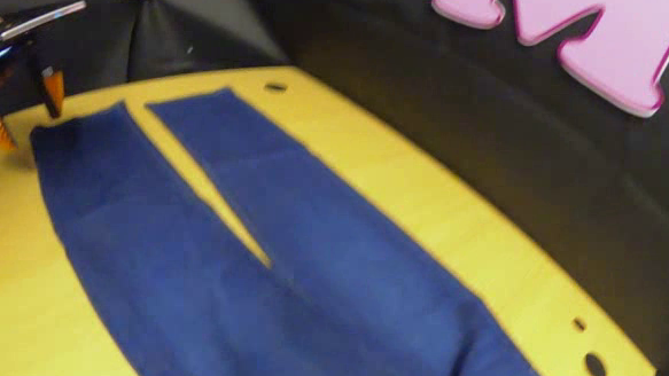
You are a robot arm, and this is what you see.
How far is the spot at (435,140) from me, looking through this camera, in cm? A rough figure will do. About 67 centimeters.
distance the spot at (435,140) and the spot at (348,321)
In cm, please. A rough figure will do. Around 46 centimeters.
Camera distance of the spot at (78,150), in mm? It's 493 millimeters away.
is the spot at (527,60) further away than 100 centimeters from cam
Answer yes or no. no
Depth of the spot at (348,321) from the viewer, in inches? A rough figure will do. Around 13 inches.
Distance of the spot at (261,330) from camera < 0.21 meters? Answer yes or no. no
